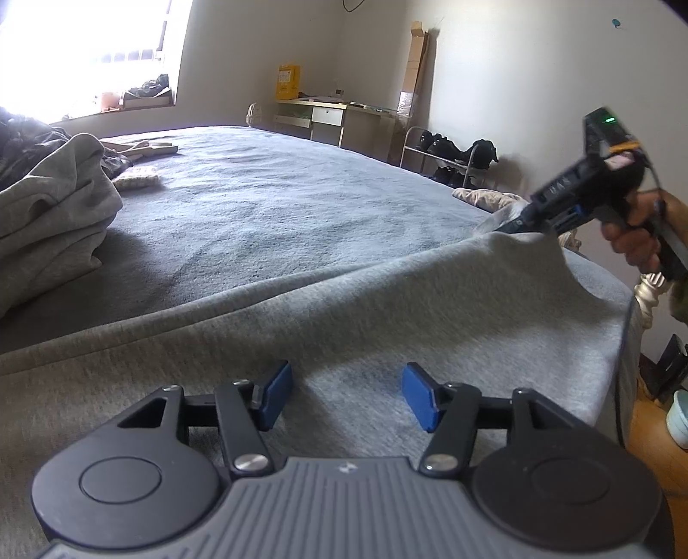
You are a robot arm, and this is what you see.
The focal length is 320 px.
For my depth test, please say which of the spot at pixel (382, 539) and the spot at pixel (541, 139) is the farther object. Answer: the spot at pixel (541, 139)
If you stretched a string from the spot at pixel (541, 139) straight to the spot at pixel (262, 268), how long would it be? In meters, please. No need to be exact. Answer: around 1.69 m
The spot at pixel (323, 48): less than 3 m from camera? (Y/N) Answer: Y
